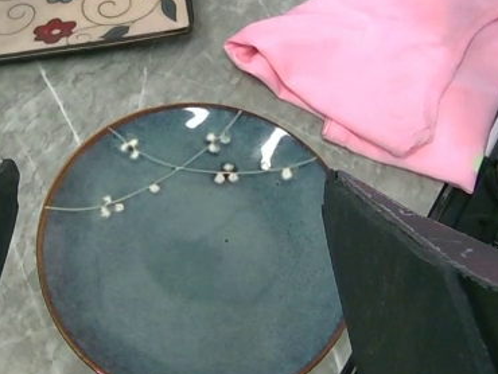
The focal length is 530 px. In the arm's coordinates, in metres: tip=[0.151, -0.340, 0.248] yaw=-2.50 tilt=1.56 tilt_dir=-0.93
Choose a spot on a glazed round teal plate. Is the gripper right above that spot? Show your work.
Glazed round teal plate: pixel (186, 254)
Going straight down, the gripper lands at: (154, 363)
Gap right in the picture ≈ 0.018 m
Gap up in the picture ≈ 0.073 m
Picture right, in the arm's axes = (cos(yaw), sin(yaw)) = (cos(-2.50), sin(-2.50)) = (-0.801, -0.598)
Picture up, in the arm's axes = (-sin(yaw), cos(yaw)) = (0.598, -0.801)
Move = gap right × picture right + gap up × picture up = 0.018 × (-0.801, -0.598) + 0.073 × (0.598, -0.801) = (0.029, -0.069) m
Target = tip + move = (0.151, -0.340) + (0.029, -0.069) = (0.180, -0.409) m
Distance to move = √(0.029² + (-0.069)²) = 0.075 m
Lined up (within 0.02 m)? 0.075 ≥ 0.02, so no
